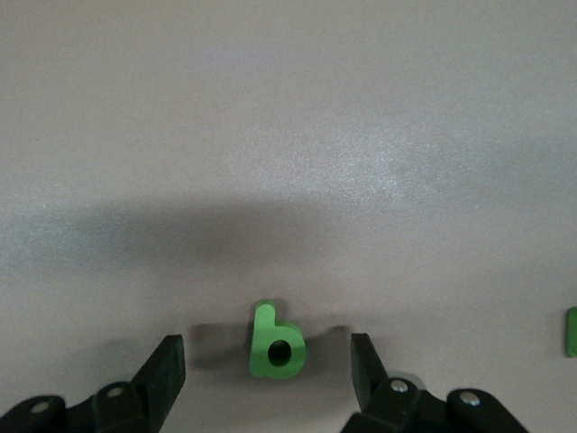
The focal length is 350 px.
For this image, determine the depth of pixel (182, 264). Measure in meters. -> approximately 0.159 meters
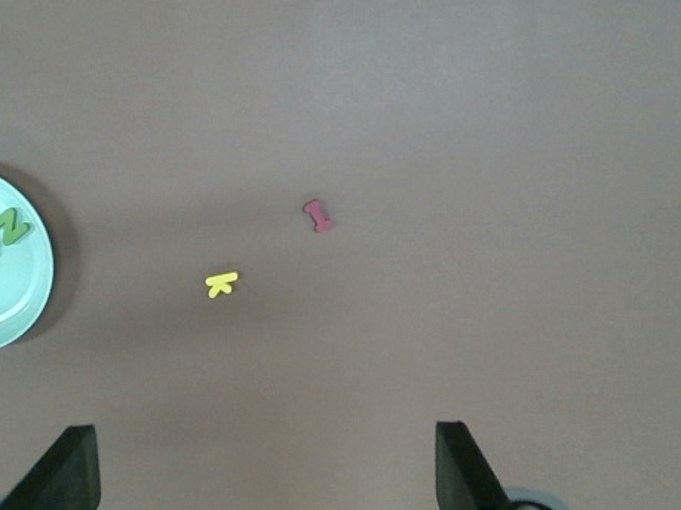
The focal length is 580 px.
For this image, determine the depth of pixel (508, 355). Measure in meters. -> approximately 0.645 meters
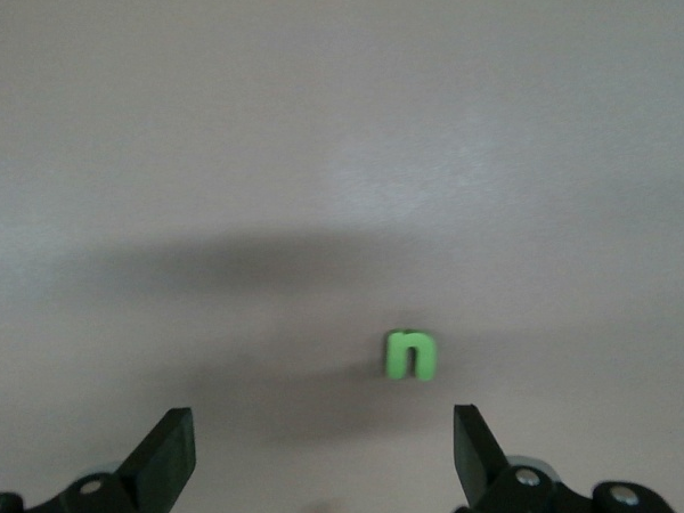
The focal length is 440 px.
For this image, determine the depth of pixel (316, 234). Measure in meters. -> approximately 0.225 meters
